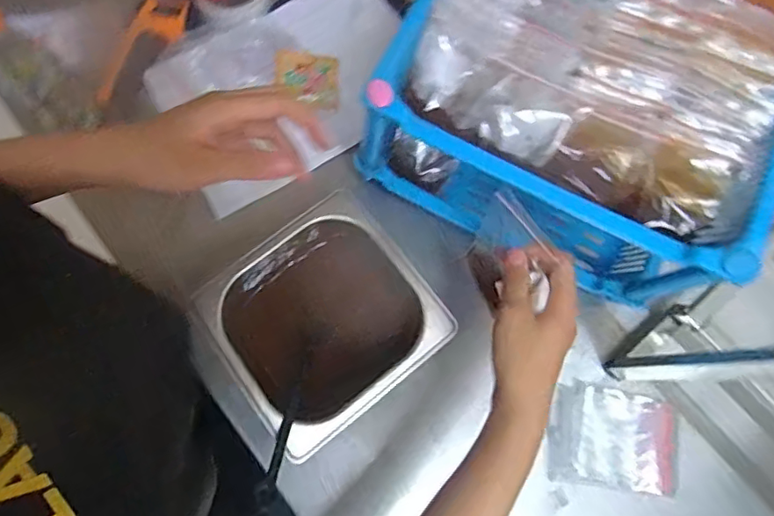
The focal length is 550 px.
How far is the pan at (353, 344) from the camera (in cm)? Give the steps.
Endpoints: (238, 389), (405, 258)
Physical size ≈ 19.7 cm
Size in pixels = √((405 - 238)² + (389 - 258)²) = 212 px
Depth = focal length × physical size / size in pixels = 550 × 19.7 / 212 = 51.1 cm
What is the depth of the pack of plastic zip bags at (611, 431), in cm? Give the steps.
Endpoints: (546, 438), (677, 438)
Physical size ≈ 12.2 cm
Size in pixels = 677 - 546 = 131 px
Depth = focal length × physical size / size in pixels = 550 × 12.2 / 131 = 51.2 cm
